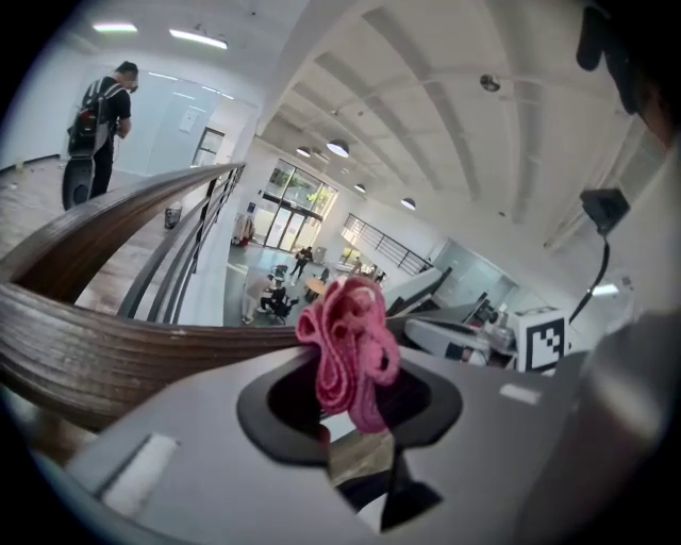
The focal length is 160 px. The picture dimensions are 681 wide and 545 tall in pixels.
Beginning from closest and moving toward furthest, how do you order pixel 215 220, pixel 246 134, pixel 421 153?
pixel 215 220 < pixel 246 134 < pixel 421 153

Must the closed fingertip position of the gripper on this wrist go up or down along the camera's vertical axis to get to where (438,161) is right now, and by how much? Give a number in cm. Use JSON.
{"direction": "up", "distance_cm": 302.3}

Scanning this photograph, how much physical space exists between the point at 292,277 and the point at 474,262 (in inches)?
299.96

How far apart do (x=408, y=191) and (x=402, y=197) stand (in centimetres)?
35.0

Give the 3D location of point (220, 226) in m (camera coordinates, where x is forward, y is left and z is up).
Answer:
(1.997, 1.788, 0.568)

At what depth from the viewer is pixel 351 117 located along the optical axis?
3519 millimetres

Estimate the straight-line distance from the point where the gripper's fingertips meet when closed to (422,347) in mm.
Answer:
121

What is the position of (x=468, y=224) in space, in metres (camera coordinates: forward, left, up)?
(4.347, -4.149, 1.329)

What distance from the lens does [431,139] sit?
9.879 ft

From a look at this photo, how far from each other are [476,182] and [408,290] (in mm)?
3620

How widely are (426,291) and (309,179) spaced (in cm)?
686.1

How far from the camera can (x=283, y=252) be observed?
8.486 metres

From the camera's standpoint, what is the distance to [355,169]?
6718 mm

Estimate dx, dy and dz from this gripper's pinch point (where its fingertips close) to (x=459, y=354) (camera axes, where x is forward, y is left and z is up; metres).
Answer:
(0.029, -0.122, -0.047)

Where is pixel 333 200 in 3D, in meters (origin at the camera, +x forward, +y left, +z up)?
(8.061, 0.440, 3.372)

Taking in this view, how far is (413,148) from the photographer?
3650 millimetres

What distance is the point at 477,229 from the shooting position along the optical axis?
414.2 centimetres

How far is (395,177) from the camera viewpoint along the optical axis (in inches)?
233.80

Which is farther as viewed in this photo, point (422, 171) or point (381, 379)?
point (422, 171)

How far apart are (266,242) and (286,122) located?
5482 millimetres

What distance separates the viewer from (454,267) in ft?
19.108

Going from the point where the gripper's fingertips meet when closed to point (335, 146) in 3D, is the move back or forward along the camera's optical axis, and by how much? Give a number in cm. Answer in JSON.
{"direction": "forward", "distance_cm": 272.9}

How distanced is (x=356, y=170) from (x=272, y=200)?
4.107 metres

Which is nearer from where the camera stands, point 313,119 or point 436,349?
point 436,349

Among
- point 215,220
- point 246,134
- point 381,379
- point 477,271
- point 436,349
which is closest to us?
point 381,379

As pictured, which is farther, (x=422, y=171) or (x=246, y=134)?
(x=422, y=171)

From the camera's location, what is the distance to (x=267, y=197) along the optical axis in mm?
6463
